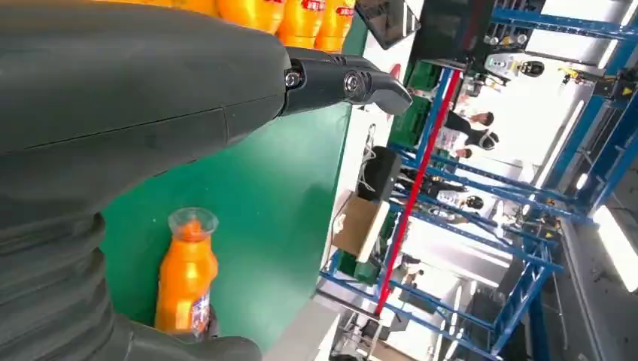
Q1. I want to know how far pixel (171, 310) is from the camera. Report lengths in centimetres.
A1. 42.6 centimetres.

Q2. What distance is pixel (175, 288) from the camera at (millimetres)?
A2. 422 millimetres.

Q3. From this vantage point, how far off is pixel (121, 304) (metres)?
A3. 0.422 metres.

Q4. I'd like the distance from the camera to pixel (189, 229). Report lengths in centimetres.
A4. 42.4 centimetres.

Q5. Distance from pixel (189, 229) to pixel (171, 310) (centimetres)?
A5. 11.2 centimetres.

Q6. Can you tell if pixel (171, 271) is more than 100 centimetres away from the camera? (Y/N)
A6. N.

